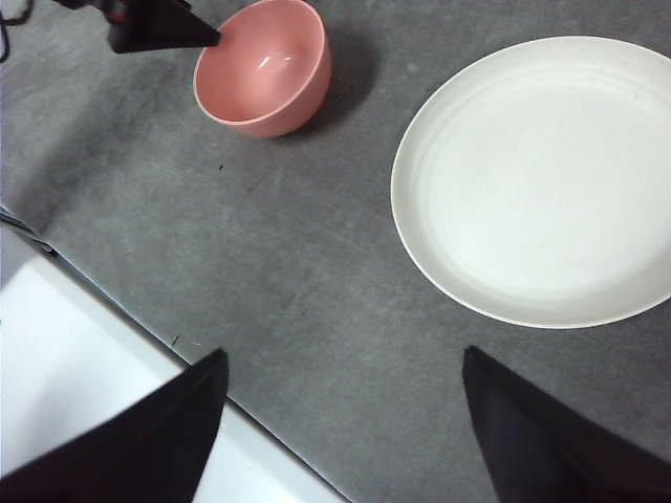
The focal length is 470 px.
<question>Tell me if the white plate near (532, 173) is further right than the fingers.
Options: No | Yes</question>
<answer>Yes</answer>
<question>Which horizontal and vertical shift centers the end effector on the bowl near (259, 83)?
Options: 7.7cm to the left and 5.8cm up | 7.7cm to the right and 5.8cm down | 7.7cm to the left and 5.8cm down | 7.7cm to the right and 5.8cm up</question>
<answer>7.7cm to the left and 5.8cm up</answer>
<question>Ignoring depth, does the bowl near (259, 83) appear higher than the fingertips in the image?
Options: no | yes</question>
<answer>yes</answer>
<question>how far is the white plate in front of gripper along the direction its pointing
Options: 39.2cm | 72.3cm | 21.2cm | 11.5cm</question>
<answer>21.2cm</answer>
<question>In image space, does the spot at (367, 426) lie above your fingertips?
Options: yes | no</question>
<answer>no</answer>
